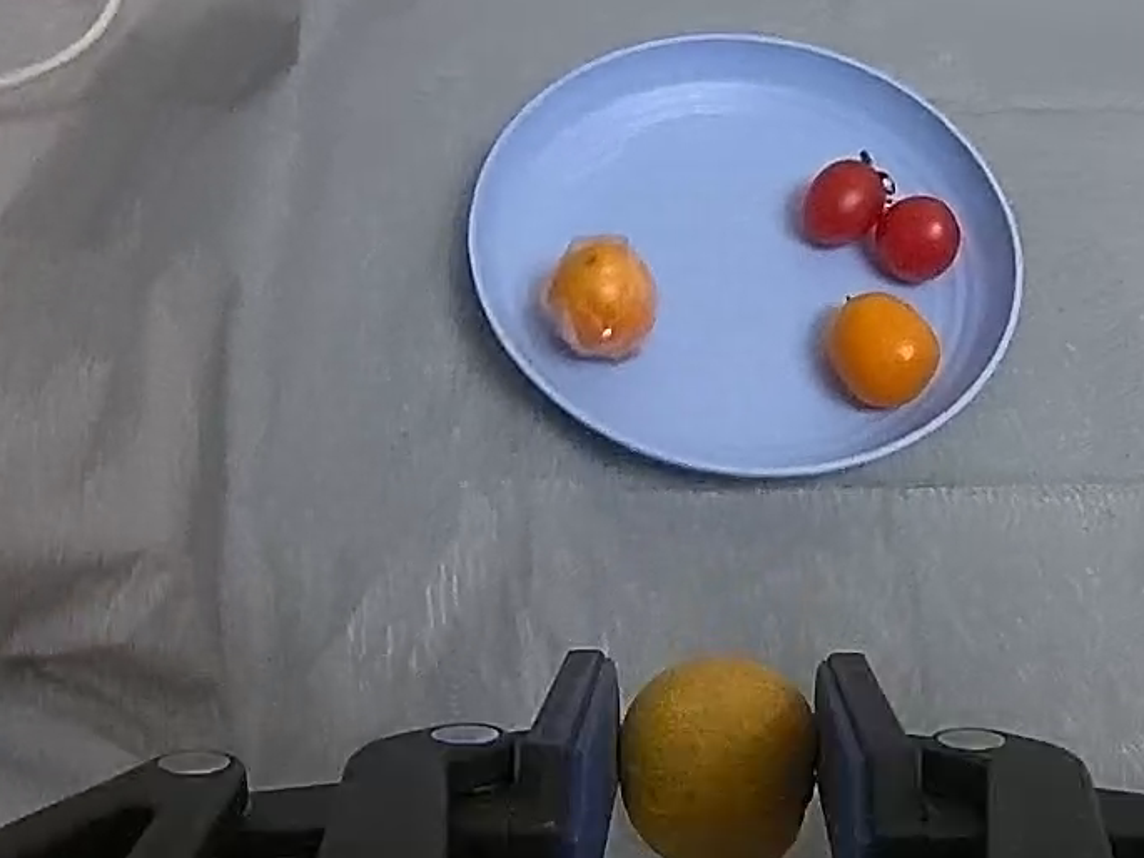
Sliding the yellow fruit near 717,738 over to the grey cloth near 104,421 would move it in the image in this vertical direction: up.
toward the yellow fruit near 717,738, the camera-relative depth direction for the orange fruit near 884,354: closer
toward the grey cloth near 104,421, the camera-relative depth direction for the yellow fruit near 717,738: farther
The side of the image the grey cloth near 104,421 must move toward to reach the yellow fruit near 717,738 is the right.
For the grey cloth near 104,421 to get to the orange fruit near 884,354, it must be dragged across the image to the right.
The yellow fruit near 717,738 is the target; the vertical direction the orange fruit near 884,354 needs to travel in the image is down.
